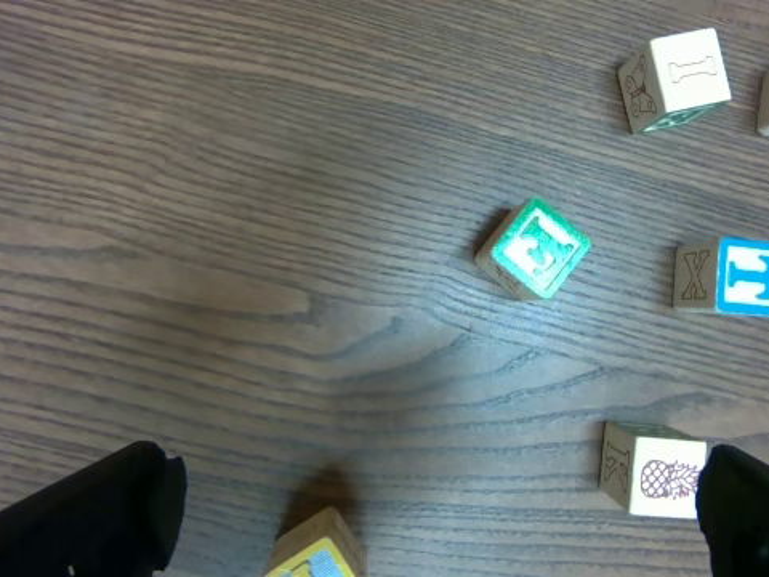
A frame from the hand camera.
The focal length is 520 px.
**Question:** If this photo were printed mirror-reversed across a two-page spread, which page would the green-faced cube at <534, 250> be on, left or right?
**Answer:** left

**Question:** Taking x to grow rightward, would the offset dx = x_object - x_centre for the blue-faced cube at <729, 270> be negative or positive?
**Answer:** positive

